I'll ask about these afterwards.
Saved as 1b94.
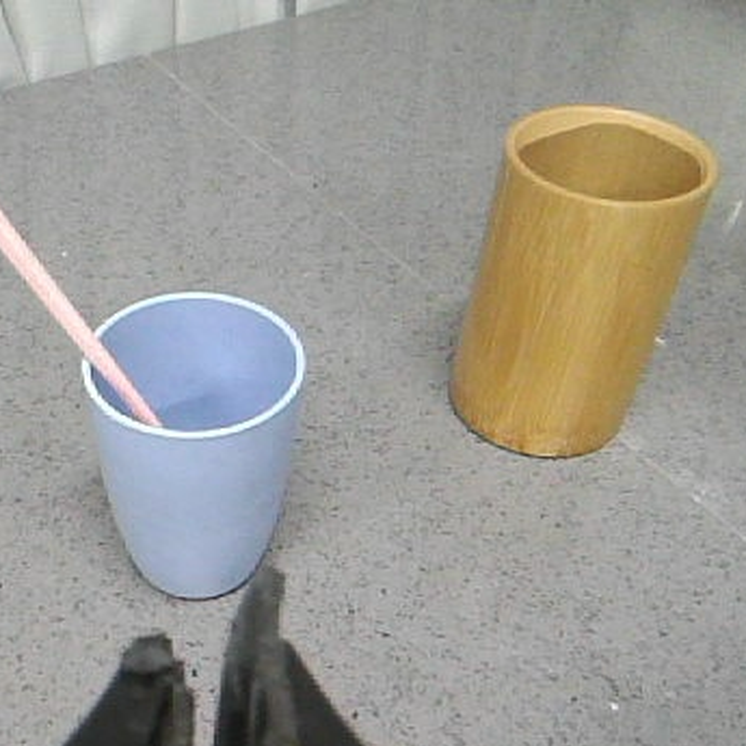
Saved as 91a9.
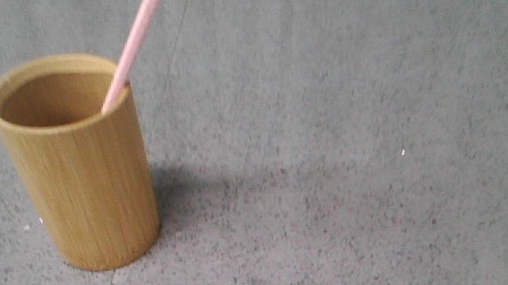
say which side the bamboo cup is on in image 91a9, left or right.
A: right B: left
B
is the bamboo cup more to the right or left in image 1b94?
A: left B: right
B
